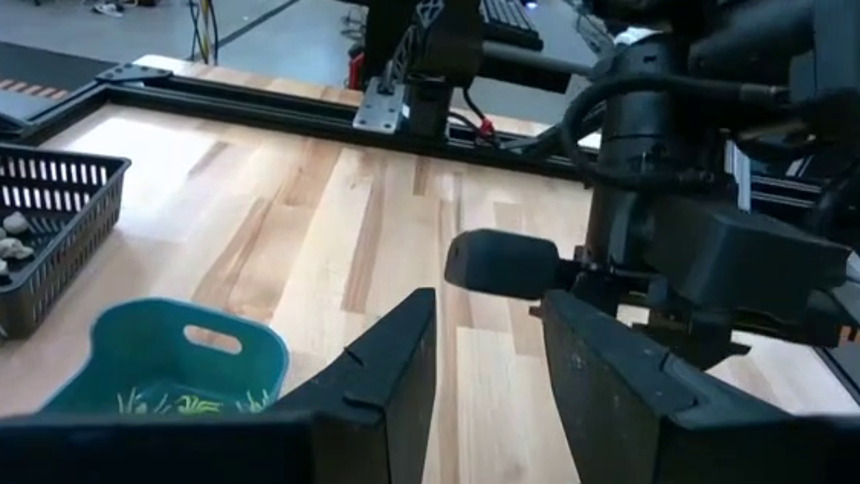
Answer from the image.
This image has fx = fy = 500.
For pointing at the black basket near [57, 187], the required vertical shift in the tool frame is down.
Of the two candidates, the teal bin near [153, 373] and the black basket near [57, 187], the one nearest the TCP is the teal bin.
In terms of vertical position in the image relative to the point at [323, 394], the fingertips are further up.
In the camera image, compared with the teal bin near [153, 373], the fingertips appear higher.
